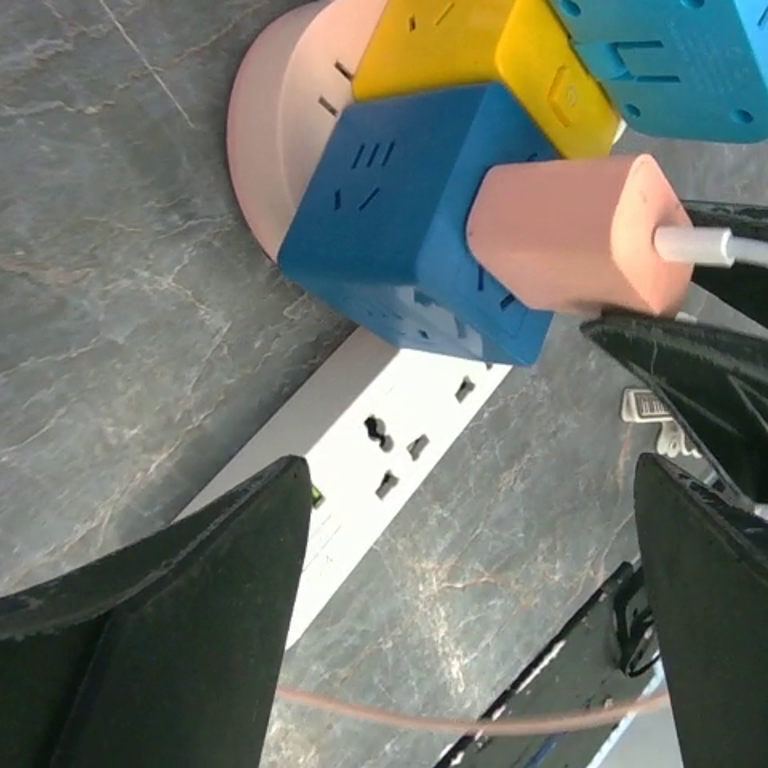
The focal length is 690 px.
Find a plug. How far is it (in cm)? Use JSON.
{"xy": [568, 216], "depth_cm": 15.8}
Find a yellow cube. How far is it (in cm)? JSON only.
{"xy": [445, 44], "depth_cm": 19.5}
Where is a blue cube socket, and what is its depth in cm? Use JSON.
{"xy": [695, 63], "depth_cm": 17.8}
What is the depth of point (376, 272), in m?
0.182
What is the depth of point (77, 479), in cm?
20.3
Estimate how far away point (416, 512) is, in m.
0.309
